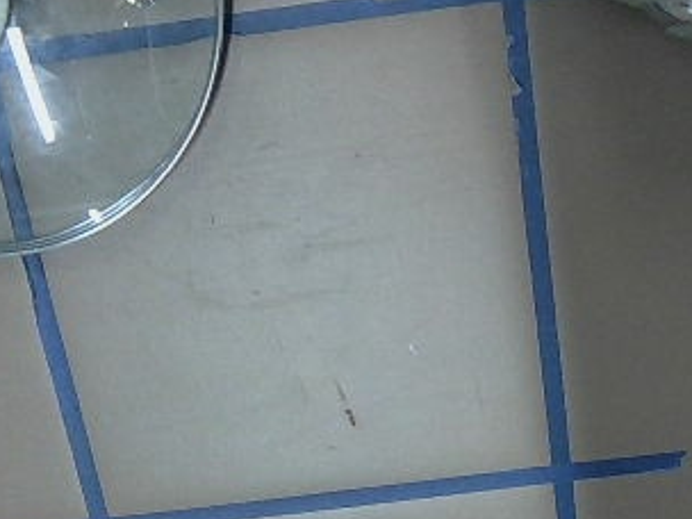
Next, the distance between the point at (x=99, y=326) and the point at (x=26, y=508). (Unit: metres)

0.111m

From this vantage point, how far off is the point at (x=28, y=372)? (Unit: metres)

0.545m

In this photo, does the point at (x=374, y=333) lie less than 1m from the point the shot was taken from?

yes

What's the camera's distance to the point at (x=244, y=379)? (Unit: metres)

0.534m

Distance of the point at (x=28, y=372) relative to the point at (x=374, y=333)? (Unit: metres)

0.173m

